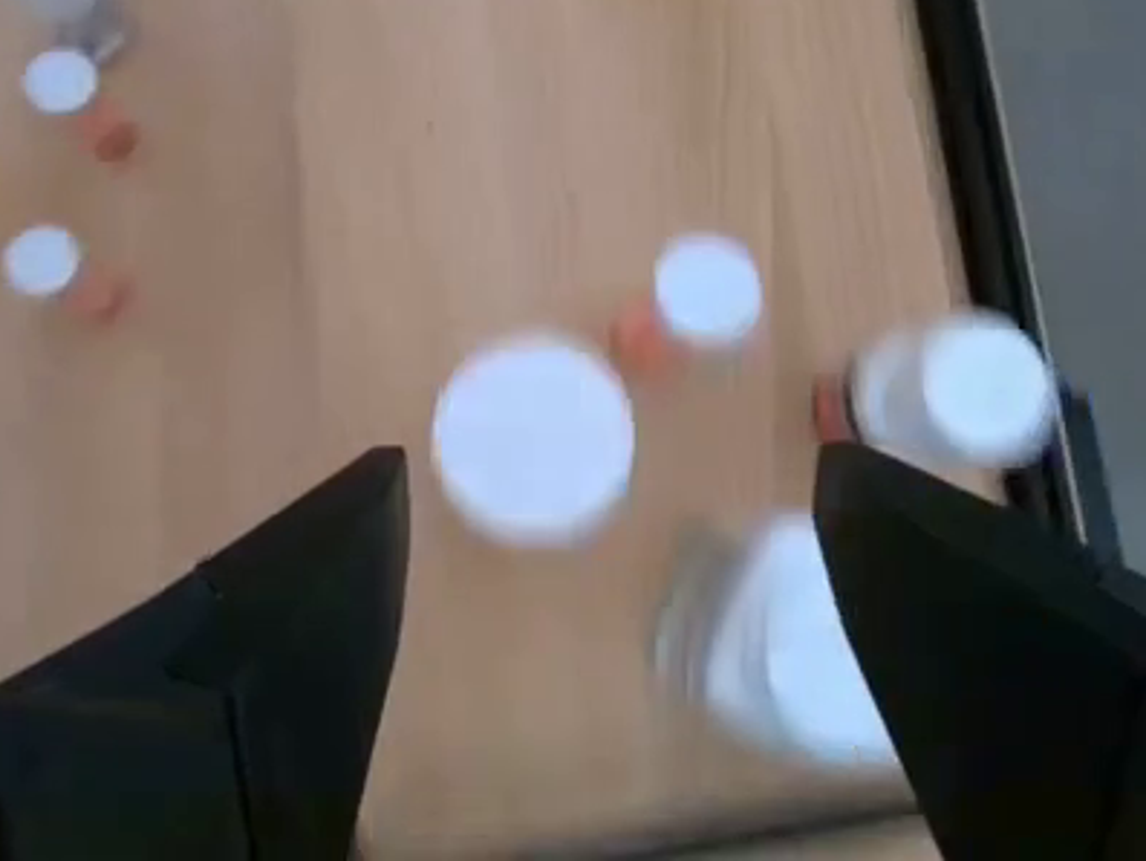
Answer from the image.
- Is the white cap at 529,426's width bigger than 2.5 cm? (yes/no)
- Yes
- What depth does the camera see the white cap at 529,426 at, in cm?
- It's about 20.8 cm away.
